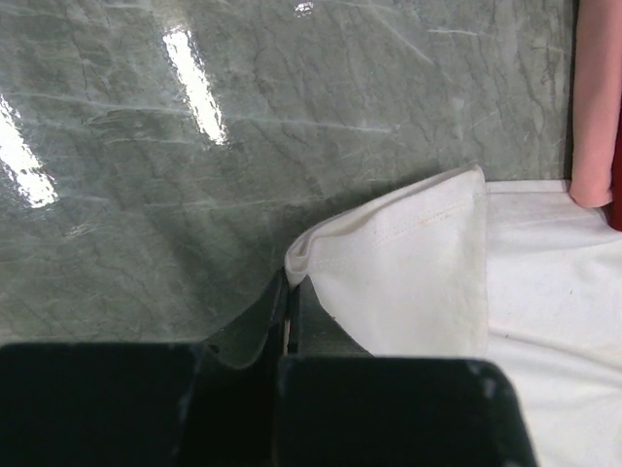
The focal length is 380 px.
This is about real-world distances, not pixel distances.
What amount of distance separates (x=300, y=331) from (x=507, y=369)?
0.248 metres

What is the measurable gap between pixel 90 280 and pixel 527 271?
10.05 inches

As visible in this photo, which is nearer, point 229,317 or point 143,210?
point 143,210

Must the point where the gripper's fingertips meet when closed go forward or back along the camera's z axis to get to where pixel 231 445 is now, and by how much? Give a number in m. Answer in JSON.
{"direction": "back", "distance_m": 0.096}

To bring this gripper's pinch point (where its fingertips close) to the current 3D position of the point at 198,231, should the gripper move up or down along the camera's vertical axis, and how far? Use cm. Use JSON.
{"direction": "up", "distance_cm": 2.0}

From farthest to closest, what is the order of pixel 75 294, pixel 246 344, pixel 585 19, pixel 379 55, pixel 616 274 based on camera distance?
pixel 616 274, pixel 585 19, pixel 379 55, pixel 75 294, pixel 246 344

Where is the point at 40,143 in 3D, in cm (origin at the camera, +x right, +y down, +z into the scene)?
(-9.7, -3.3, 13.6)

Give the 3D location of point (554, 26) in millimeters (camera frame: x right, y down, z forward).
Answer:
(139, -118, 213)

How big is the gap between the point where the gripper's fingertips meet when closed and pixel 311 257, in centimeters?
2.8

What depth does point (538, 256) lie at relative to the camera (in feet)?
0.829

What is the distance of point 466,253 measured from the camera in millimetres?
211

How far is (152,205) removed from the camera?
0.155 metres

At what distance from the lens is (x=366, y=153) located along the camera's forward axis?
0.187m

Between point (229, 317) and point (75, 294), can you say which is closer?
point (75, 294)

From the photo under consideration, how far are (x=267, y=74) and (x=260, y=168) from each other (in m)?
0.039

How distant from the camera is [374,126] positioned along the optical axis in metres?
0.185

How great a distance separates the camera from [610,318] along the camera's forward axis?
312 millimetres

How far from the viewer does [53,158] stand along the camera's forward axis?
0.138m

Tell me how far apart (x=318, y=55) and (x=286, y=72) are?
0.017 metres

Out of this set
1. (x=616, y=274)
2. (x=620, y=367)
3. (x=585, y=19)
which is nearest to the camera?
(x=585, y=19)

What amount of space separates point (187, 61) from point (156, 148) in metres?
0.035

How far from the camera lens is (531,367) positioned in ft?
0.939

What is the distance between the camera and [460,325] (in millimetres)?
225

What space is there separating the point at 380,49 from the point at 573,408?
35.1cm

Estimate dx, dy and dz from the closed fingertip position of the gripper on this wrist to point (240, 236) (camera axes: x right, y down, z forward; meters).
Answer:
(-0.025, -0.017, 0.024)

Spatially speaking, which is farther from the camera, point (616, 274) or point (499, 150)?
point (616, 274)

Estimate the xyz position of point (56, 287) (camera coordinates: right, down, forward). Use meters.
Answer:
(-0.100, 0.020, 0.149)
